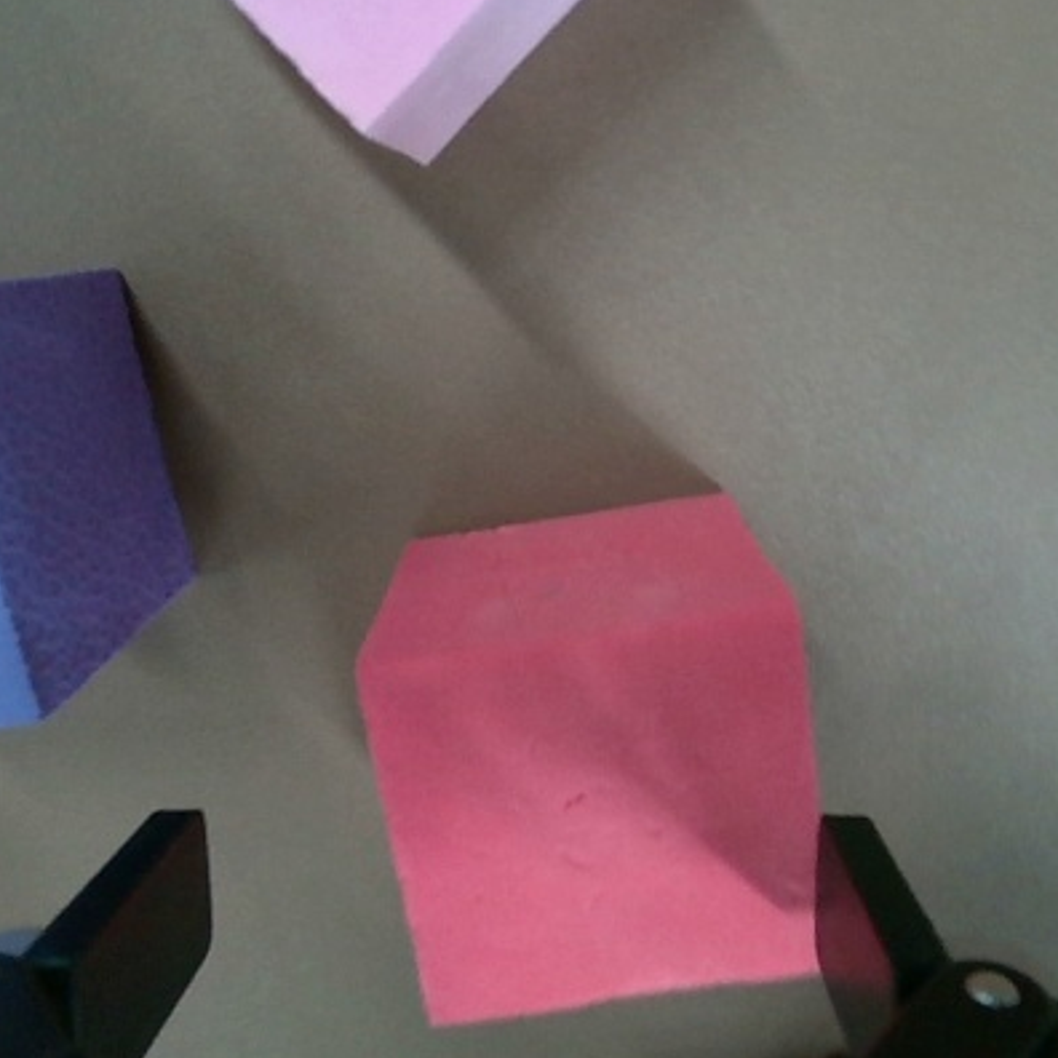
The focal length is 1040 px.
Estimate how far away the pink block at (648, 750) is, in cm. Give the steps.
Physical size ≈ 5.8 cm
Endpoints: (380, 789), (811, 728)
Apparent size = sqrt((811 - 380)^2 + (789 - 728)^2) = 435 px
Distance = focal length * physical size / apparent size = 1040 * 5.8 / 435 = 13.9 cm
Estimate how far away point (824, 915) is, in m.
0.144
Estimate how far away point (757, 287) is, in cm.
18.6
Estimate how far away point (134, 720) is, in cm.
20.5
